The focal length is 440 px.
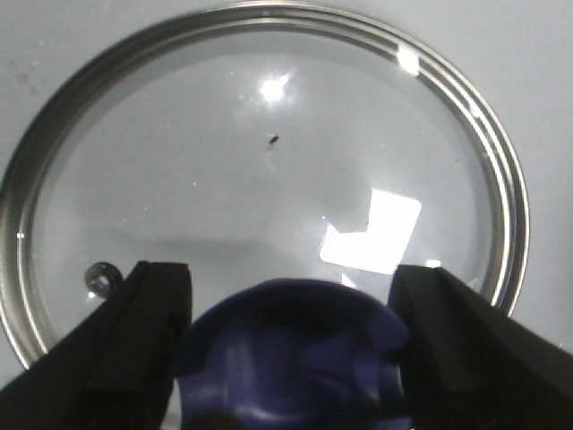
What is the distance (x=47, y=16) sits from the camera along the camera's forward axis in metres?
0.122

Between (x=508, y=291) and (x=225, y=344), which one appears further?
(x=508, y=291)

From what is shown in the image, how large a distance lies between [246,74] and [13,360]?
128mm

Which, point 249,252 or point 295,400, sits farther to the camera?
point 249,252

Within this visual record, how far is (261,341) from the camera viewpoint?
0.097m

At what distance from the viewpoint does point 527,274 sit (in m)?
0.171

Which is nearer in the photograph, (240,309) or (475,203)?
(240,309)

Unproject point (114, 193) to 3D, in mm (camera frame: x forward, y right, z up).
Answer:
(140, -55, 0)

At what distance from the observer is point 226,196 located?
0.477 feet

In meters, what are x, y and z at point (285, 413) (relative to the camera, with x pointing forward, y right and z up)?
(0.099, 0.000, -0.049)

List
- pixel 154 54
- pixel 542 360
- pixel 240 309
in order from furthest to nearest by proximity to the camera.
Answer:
pixel 154 54
pixel 240 309
pixel 542 360

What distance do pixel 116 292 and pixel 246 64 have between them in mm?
75

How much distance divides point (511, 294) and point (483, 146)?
2.29 inches

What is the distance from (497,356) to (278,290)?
0.042 meters

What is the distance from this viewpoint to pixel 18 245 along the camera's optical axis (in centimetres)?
13.9

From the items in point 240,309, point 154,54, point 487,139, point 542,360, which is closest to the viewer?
point 542,360

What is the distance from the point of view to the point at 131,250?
14.7cm

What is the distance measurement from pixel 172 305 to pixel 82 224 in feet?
0.215

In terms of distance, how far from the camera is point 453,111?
14.6 cm

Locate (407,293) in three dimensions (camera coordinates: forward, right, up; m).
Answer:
(0.101, 0.028, -0.022)

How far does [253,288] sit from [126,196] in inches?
2.65

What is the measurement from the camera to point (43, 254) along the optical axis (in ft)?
0.472

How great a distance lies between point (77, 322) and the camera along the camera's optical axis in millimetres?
152
